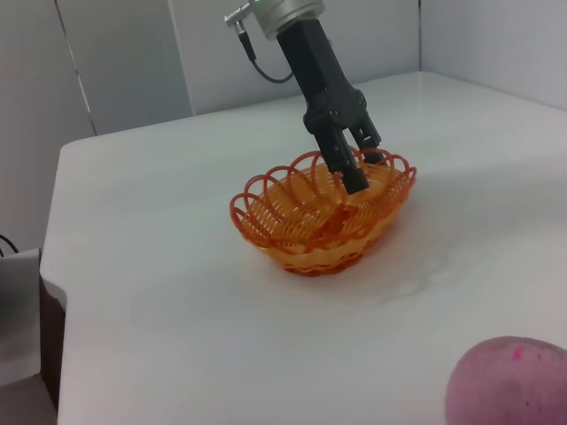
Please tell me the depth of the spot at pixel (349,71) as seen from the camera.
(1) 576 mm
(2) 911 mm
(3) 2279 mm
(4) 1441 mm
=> (2) 911 mm
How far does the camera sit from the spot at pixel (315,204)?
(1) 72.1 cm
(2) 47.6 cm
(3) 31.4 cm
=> (2) 47.6 cm
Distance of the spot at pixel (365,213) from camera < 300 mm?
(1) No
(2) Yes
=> (1) No
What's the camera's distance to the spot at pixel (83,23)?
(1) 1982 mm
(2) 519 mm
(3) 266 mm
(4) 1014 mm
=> (4) 1014 mm
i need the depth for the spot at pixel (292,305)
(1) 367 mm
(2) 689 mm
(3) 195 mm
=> (1) 367 mm
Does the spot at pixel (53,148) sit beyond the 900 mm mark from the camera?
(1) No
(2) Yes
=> (2) Yes
